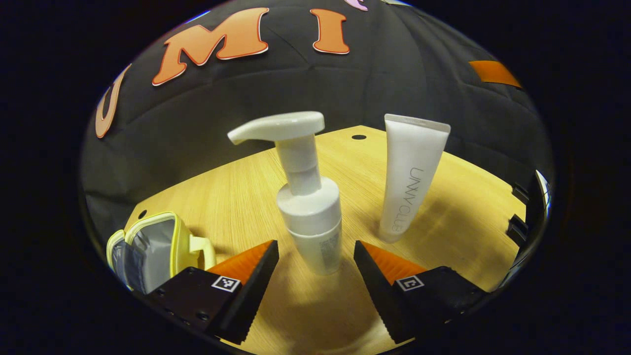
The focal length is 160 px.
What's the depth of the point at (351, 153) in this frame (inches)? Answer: Estimated at 18 in.
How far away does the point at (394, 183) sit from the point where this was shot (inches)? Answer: It's 6 in away.
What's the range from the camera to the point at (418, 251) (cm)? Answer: I'd say 17 cm.
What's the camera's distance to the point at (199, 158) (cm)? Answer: It's 45 cm away.
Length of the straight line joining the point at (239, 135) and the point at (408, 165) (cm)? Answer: Close to 13 cm.
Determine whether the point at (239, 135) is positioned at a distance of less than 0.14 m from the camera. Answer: yep
